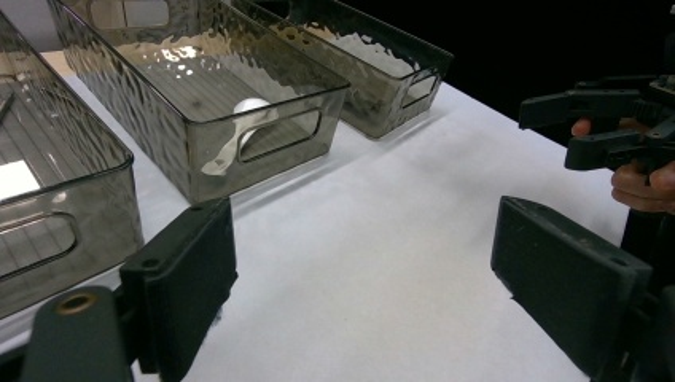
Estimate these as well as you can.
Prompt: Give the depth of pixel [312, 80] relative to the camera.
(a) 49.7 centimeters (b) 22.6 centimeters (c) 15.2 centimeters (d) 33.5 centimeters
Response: (d)

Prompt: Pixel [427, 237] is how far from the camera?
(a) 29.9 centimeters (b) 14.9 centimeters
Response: (a)

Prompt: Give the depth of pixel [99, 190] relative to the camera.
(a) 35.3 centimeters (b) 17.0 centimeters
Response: (b)

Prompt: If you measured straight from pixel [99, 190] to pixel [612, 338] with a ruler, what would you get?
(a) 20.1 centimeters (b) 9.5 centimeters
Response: (a)

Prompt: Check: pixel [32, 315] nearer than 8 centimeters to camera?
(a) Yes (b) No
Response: (b)

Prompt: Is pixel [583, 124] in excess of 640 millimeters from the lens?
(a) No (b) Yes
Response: (a)

